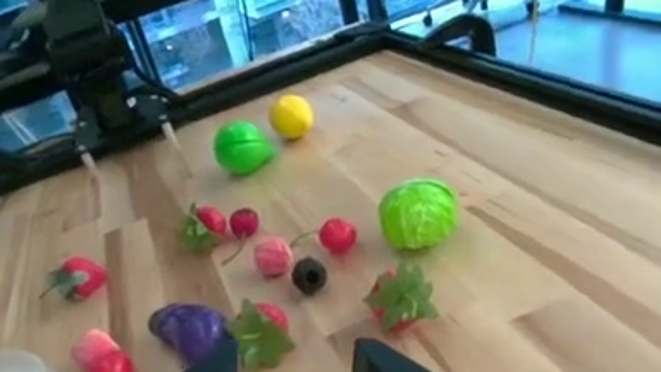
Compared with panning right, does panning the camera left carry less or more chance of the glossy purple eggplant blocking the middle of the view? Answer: More
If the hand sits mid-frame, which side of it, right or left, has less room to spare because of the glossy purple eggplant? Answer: Left
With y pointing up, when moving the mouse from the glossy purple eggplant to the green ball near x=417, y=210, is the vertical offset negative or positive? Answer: Positive
